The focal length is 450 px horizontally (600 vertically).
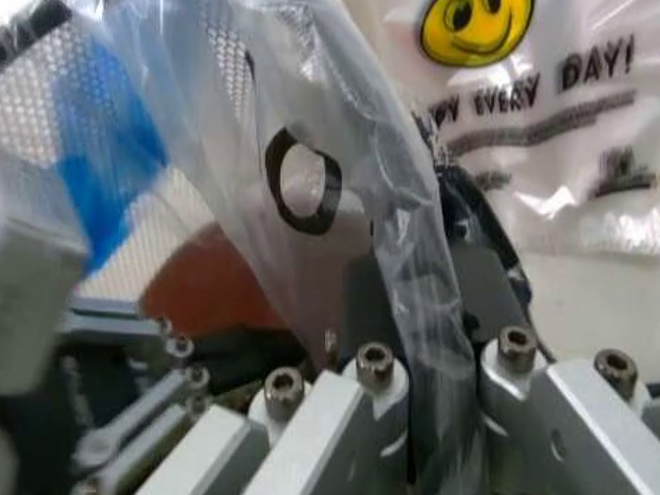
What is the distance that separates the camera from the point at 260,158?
150 mm

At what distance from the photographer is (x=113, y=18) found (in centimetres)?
14.7

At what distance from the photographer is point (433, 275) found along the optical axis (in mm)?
96

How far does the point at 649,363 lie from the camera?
1.353 feet

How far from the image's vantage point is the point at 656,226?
1.036 feet

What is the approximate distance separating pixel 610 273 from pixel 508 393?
1.264 feet

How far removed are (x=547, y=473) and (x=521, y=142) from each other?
12.76 inches

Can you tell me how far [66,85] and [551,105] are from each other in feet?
1.05

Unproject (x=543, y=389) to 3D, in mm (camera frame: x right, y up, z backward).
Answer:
(38, -19, -78)

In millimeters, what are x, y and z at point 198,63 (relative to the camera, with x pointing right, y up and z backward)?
(-40, 42, -141)

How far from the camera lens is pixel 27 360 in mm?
131

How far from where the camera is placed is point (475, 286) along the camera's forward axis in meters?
0.11

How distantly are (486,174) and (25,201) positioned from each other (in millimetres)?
365

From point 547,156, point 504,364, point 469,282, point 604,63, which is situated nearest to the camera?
point 504,364

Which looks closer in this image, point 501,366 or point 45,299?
point 501,366

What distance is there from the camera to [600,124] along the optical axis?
0.32 meters

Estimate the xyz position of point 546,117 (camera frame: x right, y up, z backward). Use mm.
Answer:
(171, 77, -343)

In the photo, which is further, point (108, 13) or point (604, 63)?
point (604, 63)

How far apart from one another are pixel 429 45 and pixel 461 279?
12.41 inches

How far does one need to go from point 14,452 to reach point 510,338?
5.76 inches

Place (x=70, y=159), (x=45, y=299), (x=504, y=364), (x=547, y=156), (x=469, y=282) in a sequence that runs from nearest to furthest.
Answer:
1. (x=504, y=364)
2. (x=469, y=282)
3. (x=45, y=299)
4. (x=70, y=159)
5. (x=547, y=156)

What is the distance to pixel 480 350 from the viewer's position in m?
0.09

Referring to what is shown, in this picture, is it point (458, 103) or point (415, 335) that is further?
point (458, 103)
